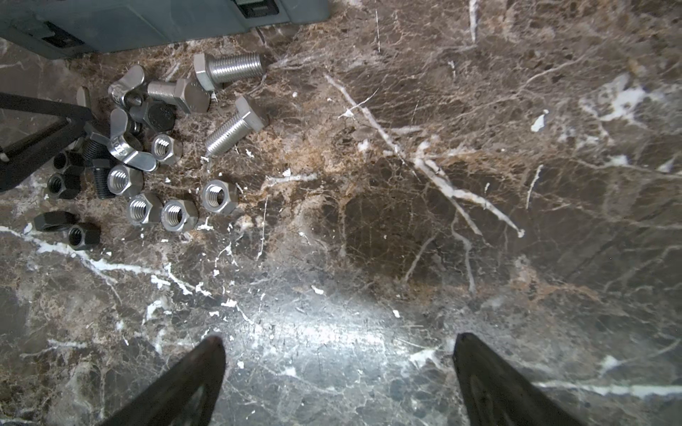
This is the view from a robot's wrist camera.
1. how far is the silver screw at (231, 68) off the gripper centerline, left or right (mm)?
left 86 mm
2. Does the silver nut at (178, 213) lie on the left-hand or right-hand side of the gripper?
left
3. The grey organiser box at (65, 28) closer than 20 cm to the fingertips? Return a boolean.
false
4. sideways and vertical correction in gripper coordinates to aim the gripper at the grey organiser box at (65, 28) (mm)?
left 227 mm, up 125 mm
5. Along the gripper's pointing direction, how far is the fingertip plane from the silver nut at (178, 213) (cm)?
11.8 cm
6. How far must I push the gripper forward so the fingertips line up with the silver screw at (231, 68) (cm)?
14.8 cm
